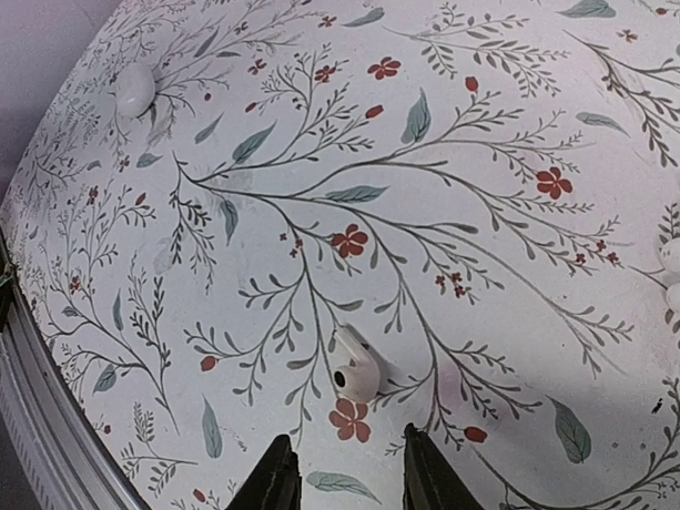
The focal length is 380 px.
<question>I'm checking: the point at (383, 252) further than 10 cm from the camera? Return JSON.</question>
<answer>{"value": true}</answer>
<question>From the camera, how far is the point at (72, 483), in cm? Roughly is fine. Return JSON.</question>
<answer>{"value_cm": 20}</answer>
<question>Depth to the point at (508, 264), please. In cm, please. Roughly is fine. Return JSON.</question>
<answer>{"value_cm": 13}</answer>
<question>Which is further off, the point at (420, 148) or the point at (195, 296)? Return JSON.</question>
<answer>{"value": "point at (195, 296)"}</answer>
